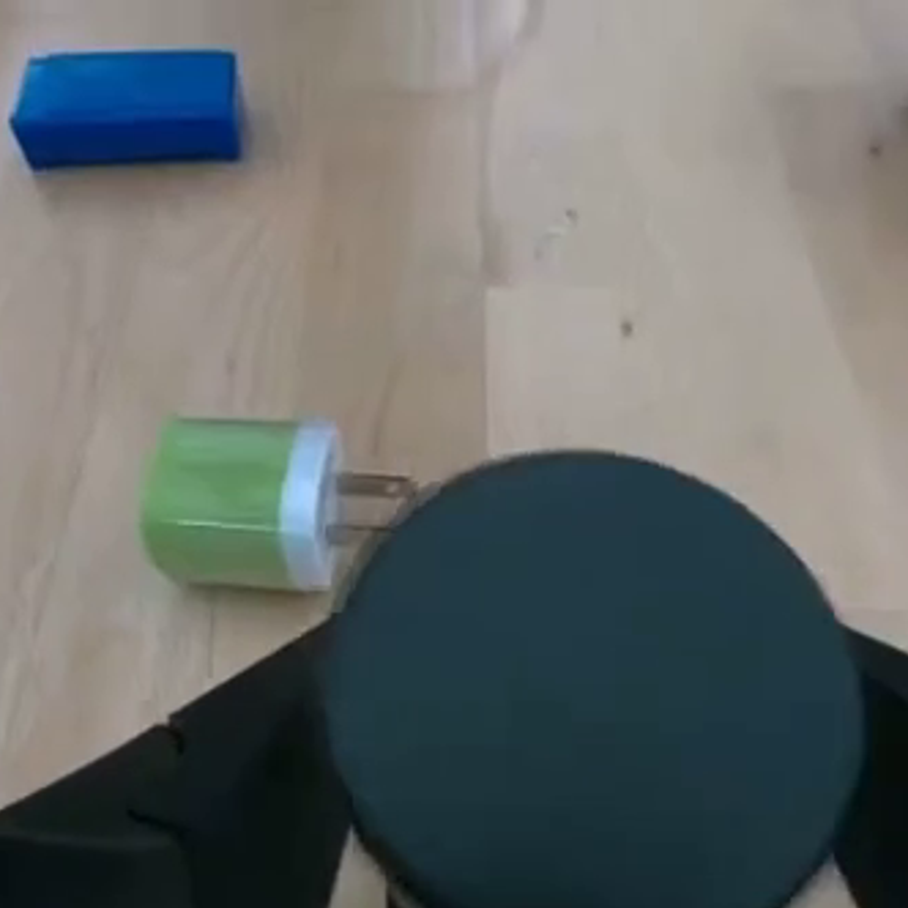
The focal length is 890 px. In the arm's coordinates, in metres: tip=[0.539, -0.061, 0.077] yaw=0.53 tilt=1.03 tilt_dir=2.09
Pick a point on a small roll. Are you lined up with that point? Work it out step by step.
Small roll: at (589, 690)
Spot straight below the gripper: (574, 649)
Gap right in the image: about -0.003 m
Gap up in the image: about -0.020 m
Image right, in the arm's axes = (cos(yaw), sin(yaw)) = (cos(0.53), sin(0.53)) = (0.863, 0.506)
Image up, in the arm's axes = (-sin(yaw), cos(yaw)) = (-0.506, 0.863)
Move = gap right * image right + gap up * image up = -0.003 * (0.863, 0.506) + (-0.020) * (-0.506, 0.863) = (0.008, -0.019) m
Goal = tip + move = (0.539, -0.061) + (0.008, -0.019) = (0.547, -0.080) m
Length of the move = sqrt(0.008^2 + (-0.019)^2) = 0.021 m
Lined up (within 0.02 m)? 0.021 >= 0.02, so no
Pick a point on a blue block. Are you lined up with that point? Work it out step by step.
Blue block: at (129, 108)
Spot straight below the gripper: (574, 649)
Gap right in the image: about -0.112 m
Gap up in the image: about 0.190 m
Image right, in the arm's axes = (cos(yaw), sin(yaw)) = (cos(0.53), sin(0.53)) = (0.863, 0.506)
Image up, in the arm's axes = (-sin(yaw), cos(yaw)) = (-0.506, 0.863)
Move = gap right * image right + gap up * image up = -0.112 * (0.863, 0.506) + 0.190 * (-0.506, 0.863) = (-0.193, 0.107) m
Goal = tip + move = (0.539, -0.061) + (-0.193, 0.107) = (0.346, 0.046) m
Length of the move = sqrt((-0.193)^2 + 0.107^2) = 0.221 m
Lined up (within 0.02 m)? 0.221 >= 0.02, so no
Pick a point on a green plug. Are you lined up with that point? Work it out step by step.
Green plug: at (244, 504)
Spot straight below the gripper: (574, 649)
Gap right in the image: about -0.055 m
Gap up in the image: about 0.050 m
Image right, in the arm's axes = (cos(yaw), sin(yaw)) = (cos(0.53), sin(0.53)) = (0.863, 0.506)
Image up, in the arm's axes = (-sin(yaw), cos(yaw)) = (-0.506, 0.863)
Move = gap right * image right + gap up * image up = -0.055 * (0.863, 0.506) + 0.050 * (-0.506, 0.863) = (-0.073, 0.015) m
Goal = tip + move = (0.539, -0.061) + (-0.073, 0.015) = (0.466, -0.046) m
Length of the move = sqrt((-0.073)^2 + 0.015^2) = 0.075 m
Lined up (within 0.02 m)? 0.075 >= 0.02, so no
